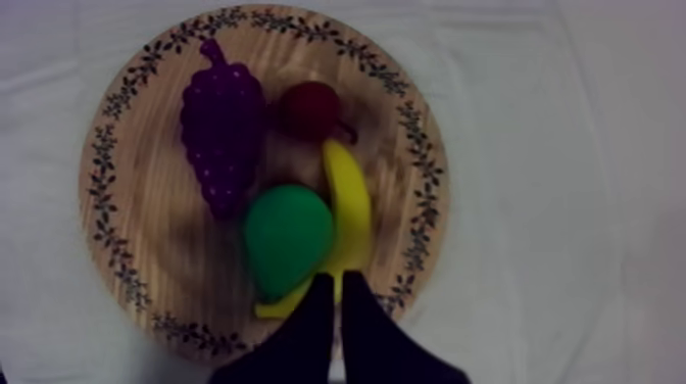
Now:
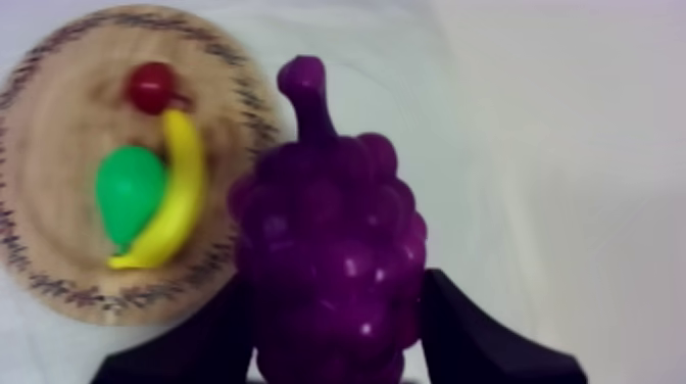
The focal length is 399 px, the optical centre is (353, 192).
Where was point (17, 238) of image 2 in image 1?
[135, 273]
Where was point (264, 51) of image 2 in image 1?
[425, 77]
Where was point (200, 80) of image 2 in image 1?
[360, 105]
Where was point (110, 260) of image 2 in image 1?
[256, 308]
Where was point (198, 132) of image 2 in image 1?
[361, 169]
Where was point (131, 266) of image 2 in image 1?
[279, 314]
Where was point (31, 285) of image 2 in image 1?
[152, 329]
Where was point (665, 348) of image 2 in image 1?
out of view
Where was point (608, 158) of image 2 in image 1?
out of view
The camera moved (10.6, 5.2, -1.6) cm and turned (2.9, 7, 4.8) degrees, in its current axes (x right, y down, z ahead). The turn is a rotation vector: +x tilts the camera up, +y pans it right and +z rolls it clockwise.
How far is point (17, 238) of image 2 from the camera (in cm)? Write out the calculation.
Same point in image 1: (135, 273)
Lens distortion: too large to triangulate
Depth by eye ~ 25.9 cm
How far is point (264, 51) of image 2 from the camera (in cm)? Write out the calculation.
Same point in image 1: (425, 77)
Lens distortion: too large to triangulate
Depth by eye ~ 38.5 cm
